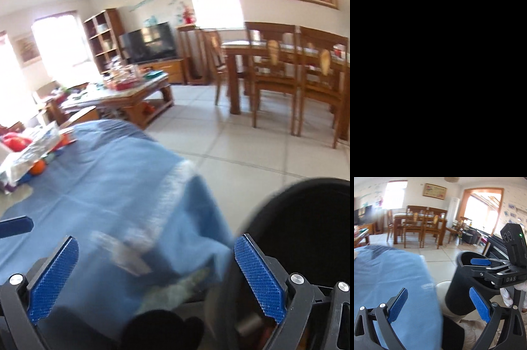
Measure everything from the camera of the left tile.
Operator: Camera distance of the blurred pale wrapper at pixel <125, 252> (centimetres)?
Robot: 20.5cm, roughly.
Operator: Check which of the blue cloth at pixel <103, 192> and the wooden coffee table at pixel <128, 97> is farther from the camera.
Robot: The wooden coffee table is farther.
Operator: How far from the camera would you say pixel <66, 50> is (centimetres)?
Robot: 332.3cm from the camera.
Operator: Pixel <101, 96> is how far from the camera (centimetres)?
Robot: 216.5cm or so.
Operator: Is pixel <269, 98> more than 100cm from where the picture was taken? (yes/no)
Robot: Yes
